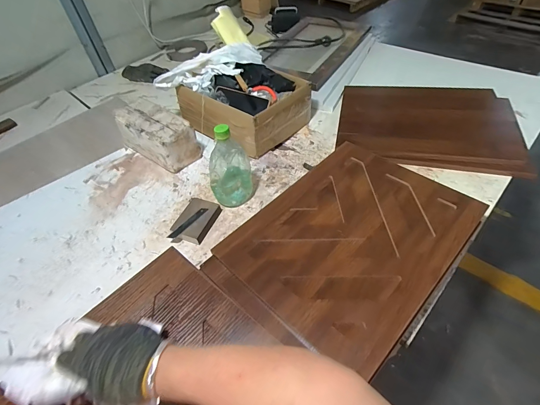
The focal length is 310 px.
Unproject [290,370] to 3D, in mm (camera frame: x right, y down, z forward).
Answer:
(17, 137, 250)

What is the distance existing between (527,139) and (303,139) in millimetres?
582

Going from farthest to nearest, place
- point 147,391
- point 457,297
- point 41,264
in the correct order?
point 457,297, point 41,264, point 147,391

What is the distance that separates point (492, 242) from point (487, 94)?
122.5cm

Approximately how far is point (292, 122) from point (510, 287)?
1410 mm

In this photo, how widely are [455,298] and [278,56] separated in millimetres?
1389

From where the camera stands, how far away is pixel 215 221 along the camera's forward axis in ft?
2.241

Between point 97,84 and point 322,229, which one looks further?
point 97,84

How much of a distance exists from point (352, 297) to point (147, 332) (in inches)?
12.17

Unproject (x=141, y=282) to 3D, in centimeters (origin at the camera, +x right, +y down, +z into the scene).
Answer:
(-21.4, 13.3, 51.0)

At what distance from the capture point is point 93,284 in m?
0.614

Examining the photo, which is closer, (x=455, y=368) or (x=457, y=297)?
(x=455, y=368)

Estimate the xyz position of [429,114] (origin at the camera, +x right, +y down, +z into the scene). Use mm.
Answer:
(472, -260, 908)

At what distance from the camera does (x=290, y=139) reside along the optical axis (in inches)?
35.26

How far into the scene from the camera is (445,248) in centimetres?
53.6

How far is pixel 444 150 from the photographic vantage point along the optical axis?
31.57 inches

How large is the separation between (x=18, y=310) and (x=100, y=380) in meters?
0.389

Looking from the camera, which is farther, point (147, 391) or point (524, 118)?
point (524, 118)

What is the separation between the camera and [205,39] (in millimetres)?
1384

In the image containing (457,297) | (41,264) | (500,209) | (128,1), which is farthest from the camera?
(500,209)

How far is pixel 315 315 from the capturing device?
0.479 metres

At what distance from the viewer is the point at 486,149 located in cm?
77.6

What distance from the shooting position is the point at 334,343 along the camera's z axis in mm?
450
